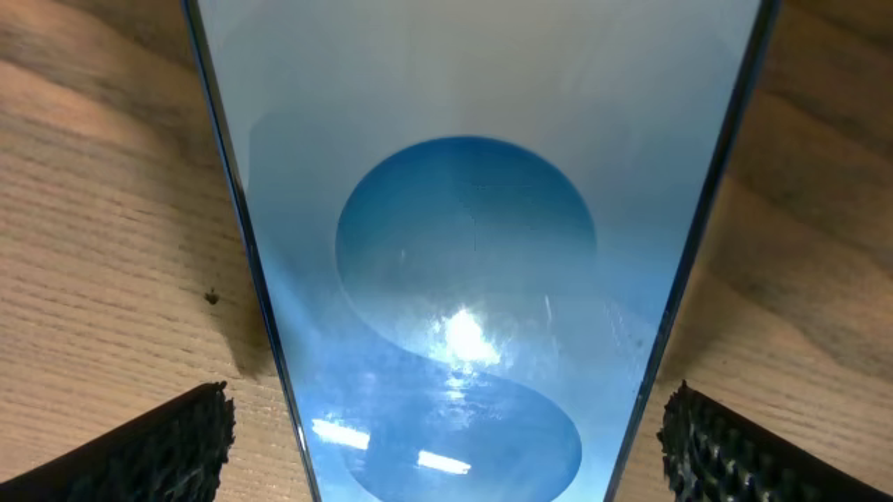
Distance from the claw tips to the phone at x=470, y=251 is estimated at 4 centimetres.
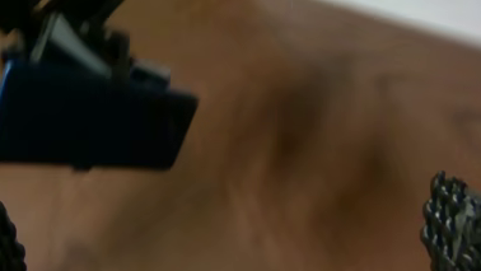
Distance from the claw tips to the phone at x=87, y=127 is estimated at 23 centimetres.
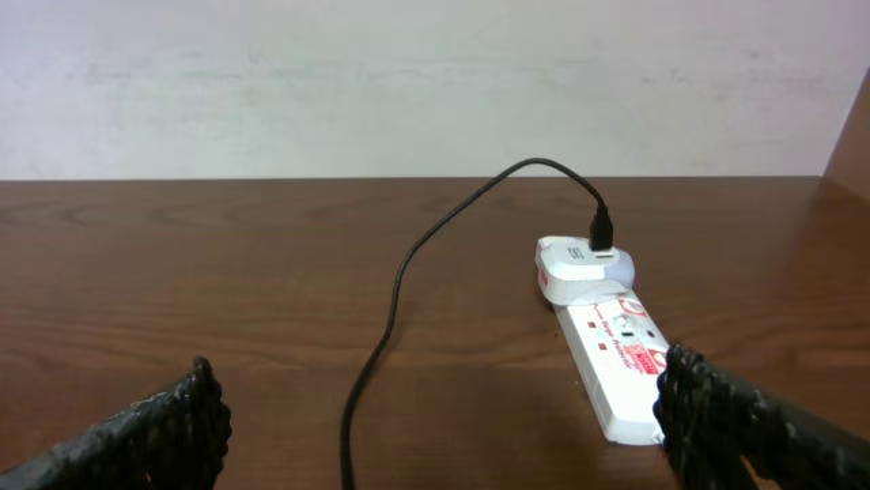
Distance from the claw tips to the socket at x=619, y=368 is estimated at 24 centimetres.
